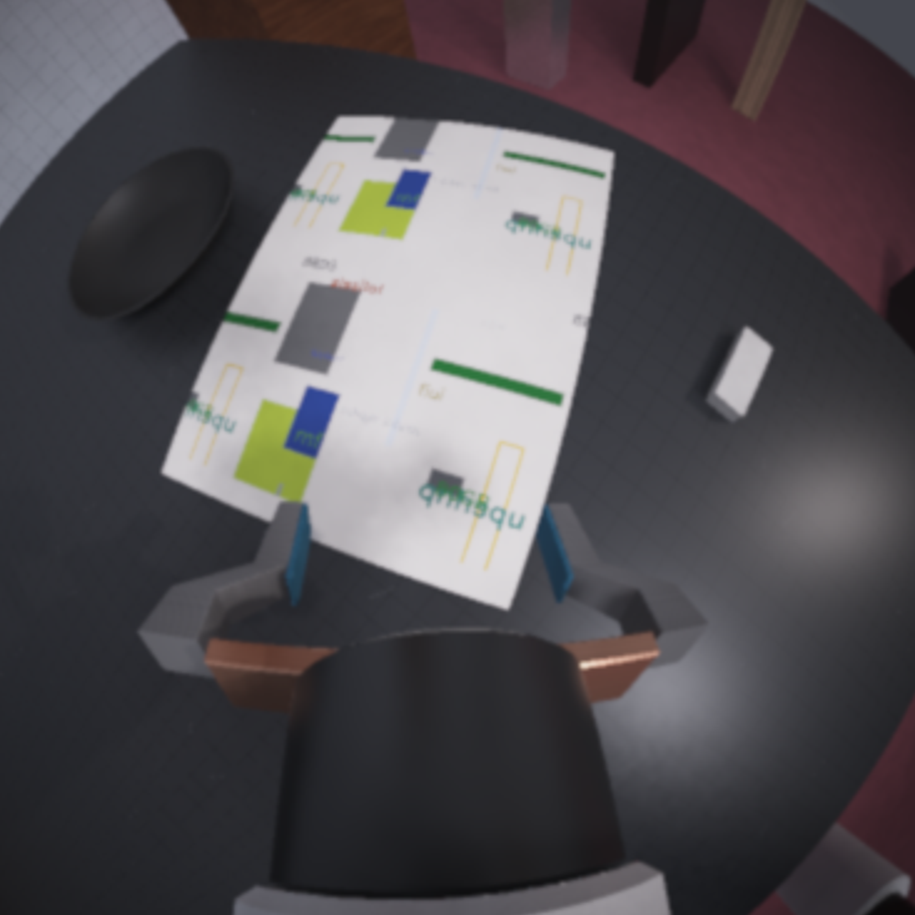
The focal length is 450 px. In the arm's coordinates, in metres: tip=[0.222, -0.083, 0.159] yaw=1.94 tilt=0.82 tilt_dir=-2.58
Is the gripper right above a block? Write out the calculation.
Block: pixel (739, 375)
Where the gripper would land if it went straight down: (450, 529)
Error right in the picture ≈ 0.156 m
Error up in the picture ≈ 0.070 m
Picture right, in the arm's axes = (cos(yaw), sin(yaw)) = (cos(1.94), sin(1.94)) = (-0.361, 0.933)
Picture up, in the arm's axes = (-sin(yaw), cos(yaw)) = (-0.933, -0.361)
Move = error right × picture right + error up × picture up = 0.156 × (-0.361, 0.933) + 0.070 × (-0.933, -0.361) = (-0.122, 0.120) m
Goal = tip + move = (0.222, -0.083) + (-0.122, 0.120) = (0.100, 0.037) m
Length of the move = √((-0.122)² + 0.120²) = 0.171 m
Lined up (within 0.02 m)? 0.171 ≥ 0.02, so no
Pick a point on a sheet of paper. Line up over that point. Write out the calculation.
Sheet of paper: pixel (407, 347)
Where the gripper would land if it went straight down: (450, 529)
Error right in the picture ≈ -0.021 m
Error up in the picture ≈ 0.094 m
Picture right, in the arm's axes = (cos(yaw), sin(yaw)) = (cos(1.94), sin(1.94)) = (-0.361, 0.933)
Picture up, in the arm's axes = (-sin(yaw), cos(yaw)) = (-0.933, -0.361)
Move = error right × picture right + error up × picture up = -0.021 × (-0.361, 0.933) + 0.094 × (-0.933, -0.361) = (-0.080, -0.054) m
Goal = tip + move = (0.222, -0.083) + (-0.080, -0.054) = (0.142, -0.137) m
Length of the move = √((-0.080)² + (-0.054)²) = 0.097 m
Lined up already (within 0.02 m)? 0.097 ≥ 0.02, so no
